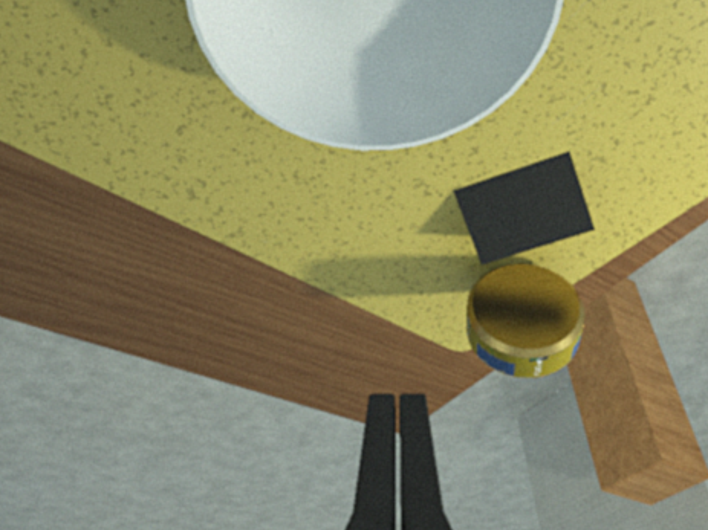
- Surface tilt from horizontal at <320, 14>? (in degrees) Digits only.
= 2
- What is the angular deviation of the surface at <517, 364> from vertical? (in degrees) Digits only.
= 74
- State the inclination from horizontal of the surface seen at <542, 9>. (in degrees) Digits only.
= 61
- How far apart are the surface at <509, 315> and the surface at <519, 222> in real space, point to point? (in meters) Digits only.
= 0.070
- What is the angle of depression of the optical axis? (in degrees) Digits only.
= 41
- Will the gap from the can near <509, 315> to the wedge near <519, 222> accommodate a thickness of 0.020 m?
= Yes.
